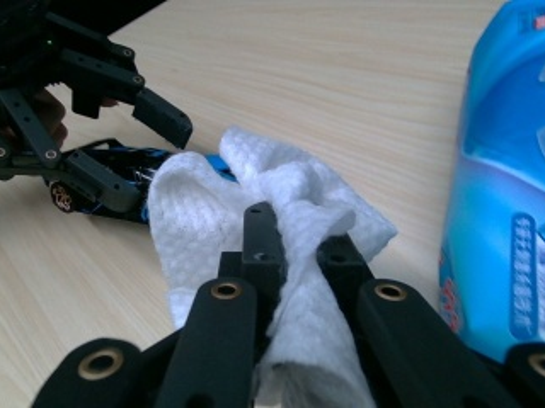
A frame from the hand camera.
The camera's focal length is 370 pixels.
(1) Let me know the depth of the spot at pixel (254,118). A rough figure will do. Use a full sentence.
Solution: Measured from the camera, the spot at pixel (254,118) is 31 cm away.
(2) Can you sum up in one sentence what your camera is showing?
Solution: A black gripper holds a crumpled white cloth or wipe over a pale wood-grain surface, with a dark toy-car-like object, another black gripper and a blue package nearby.
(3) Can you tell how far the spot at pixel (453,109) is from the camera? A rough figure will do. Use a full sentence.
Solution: The range from the camera to the spot at pixel (453,109) is 25 cm.
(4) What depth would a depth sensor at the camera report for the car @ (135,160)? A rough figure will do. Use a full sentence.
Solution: The scene depth at the car @ (135,160) is 24 cm.
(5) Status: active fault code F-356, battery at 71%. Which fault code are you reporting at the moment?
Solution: The active fault code is F-356.
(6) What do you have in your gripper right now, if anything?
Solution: A crumpled white wipe or cloth.
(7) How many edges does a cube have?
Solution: A cube has 12 edges.
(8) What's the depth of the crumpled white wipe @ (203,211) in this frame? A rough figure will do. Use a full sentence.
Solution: The scene depth at the crumpled white wipe @ (203,211) is 13 cm.
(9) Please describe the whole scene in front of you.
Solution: My black gripper is in the foreground, pinching a textured white wipe or cloth above a light wood-grain surface. Behind it on the left is a black object with blue details that looks like a toy car, next to a second black gripper. A shiny blue container or package with some printed writing stands on the right.
